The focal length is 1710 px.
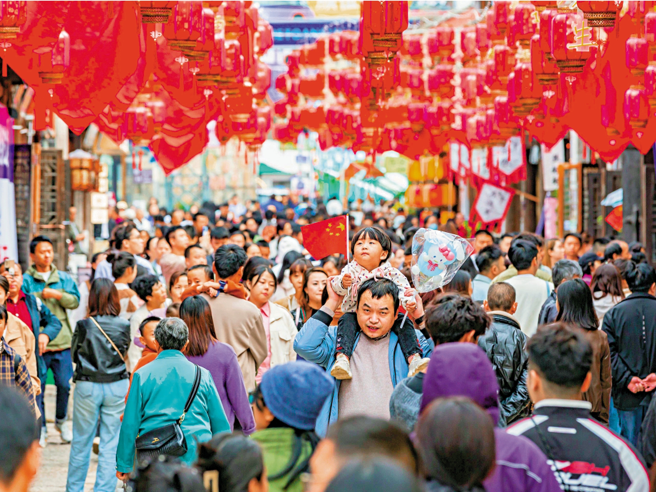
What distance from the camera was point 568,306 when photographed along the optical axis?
11266mm

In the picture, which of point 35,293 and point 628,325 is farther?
point 35,293

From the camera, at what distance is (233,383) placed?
10.4 meters

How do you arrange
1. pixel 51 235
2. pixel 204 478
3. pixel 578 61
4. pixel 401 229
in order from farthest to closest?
1. pixel 401 229
2. pixel 51 235
3. pixel 578 61
4. pixel 204 478

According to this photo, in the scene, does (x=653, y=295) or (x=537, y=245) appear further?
(x=537, y=245)

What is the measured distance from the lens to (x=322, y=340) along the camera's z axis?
381 inches

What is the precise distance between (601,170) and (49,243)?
15.5m

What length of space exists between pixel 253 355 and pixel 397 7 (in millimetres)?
4231

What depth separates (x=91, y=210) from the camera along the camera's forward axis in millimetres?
40245

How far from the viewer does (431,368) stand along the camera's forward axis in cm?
641

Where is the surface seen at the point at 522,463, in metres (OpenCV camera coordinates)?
(0.66, 0.74, 5.80)

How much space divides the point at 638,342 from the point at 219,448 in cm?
808

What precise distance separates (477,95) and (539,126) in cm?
361

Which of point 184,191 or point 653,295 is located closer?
point 653,295

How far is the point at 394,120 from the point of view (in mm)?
32120

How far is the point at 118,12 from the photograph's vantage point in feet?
49.7

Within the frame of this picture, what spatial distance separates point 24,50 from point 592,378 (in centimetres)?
615

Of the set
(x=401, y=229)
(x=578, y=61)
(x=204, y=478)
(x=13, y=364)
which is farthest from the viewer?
(x=401, y=229)

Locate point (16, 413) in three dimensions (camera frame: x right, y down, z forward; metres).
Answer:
(-0.89, 0.48, 4.87)

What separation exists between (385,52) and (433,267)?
5.17 m

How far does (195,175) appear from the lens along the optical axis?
238 ft

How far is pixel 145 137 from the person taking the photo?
24.5 meters

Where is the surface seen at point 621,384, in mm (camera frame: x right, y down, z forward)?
(2336, 1102, 13583)
